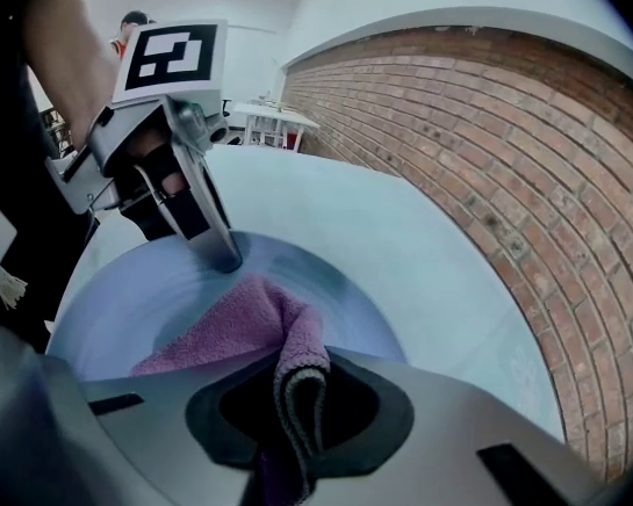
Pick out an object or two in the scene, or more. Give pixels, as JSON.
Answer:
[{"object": "plate", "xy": [132, 302]}]

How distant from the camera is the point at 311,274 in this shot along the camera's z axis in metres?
0.15

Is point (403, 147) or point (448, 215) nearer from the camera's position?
point (448, 215)

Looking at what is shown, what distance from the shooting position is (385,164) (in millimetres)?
745

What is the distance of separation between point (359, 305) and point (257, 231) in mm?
144

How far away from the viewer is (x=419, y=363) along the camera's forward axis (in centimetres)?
14.3

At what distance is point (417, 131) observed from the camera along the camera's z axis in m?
0.57

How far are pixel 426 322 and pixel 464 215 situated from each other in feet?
1.54

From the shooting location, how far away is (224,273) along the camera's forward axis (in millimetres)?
136

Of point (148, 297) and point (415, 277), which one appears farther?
point (415, 277)

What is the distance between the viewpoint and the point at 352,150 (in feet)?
3.14

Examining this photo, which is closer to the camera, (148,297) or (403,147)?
(148,297)

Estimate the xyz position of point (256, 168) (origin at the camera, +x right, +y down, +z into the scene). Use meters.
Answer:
(-0.120, -0.171, 0.324)

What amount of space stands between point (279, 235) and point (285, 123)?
1.39 metres

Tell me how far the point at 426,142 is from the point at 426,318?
0.67 meters

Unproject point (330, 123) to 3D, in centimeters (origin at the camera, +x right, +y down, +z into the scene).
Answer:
(11.6, -99.3, 118.1)

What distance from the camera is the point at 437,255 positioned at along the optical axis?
29.7cm

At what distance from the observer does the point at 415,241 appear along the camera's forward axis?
0.30 metres
